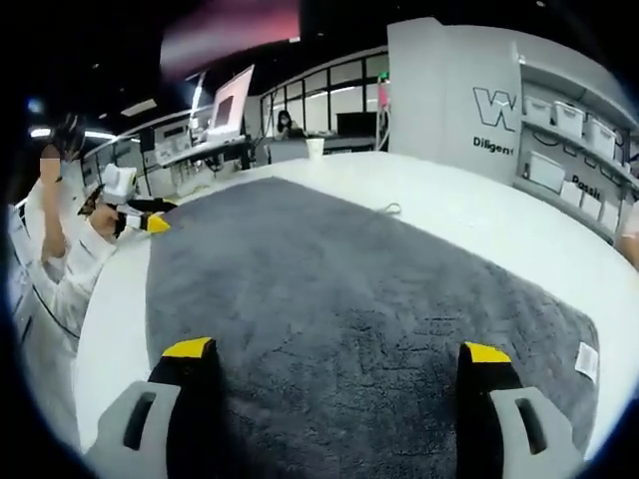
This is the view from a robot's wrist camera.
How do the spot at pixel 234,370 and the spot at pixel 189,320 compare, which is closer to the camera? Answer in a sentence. For the spot at pixel 234,370 versus the spot at pixel 189,320, closer to the camera is the spot at pixel 234,370.
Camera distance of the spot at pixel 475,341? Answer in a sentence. The distance between the lens and the spot at pixel 475,341 is 4.8 in.
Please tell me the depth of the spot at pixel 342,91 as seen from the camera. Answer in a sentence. Relative to the camera, the spot at pixel 342,91 sits at a depth of 133.8 in.
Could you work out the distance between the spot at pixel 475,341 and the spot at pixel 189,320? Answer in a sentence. distance from the spot at pixel 475,341 to the spot at pixel 189,320 is roughly 9.1 in
